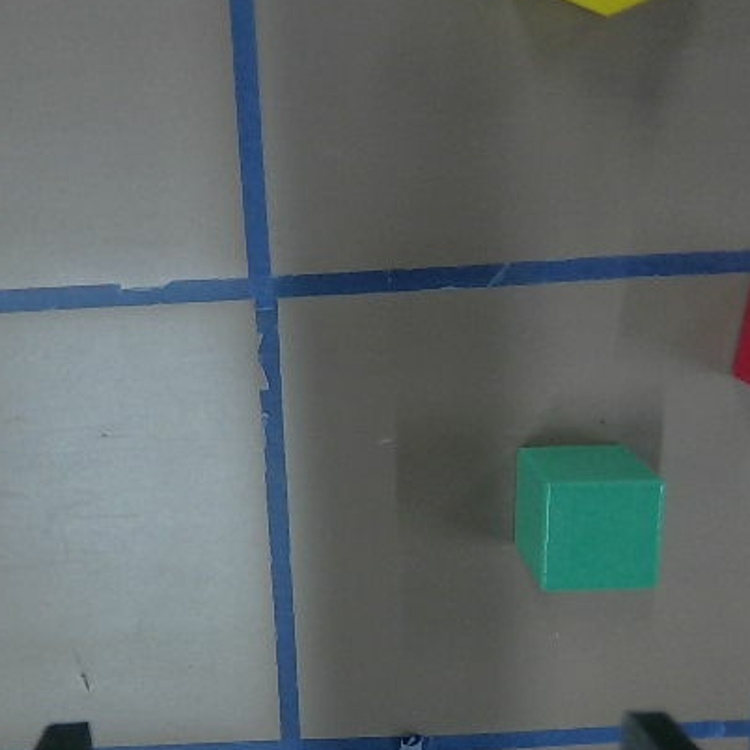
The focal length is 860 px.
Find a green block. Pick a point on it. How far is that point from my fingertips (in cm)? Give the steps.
Where the fingertips would meet: pixel (350, 737), depth ≈ 16.0 cm
Green block: pixel (590, 499), depth ≈ 35.5 cm
Ahead = object depth - fingertip depth = 35.5 - 16.0 = 19.5 cm
Right of the fingertips ≈ 11.4 cm
Down from the fingertips ≈ -2.8 cm
Total distance = √(ahead² + right² + down²) = √(19.5² + 11.4² + (-2.8)²) = 22.8 cm
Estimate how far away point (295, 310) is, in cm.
38.5
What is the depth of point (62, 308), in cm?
38.6
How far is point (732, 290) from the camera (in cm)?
38.0
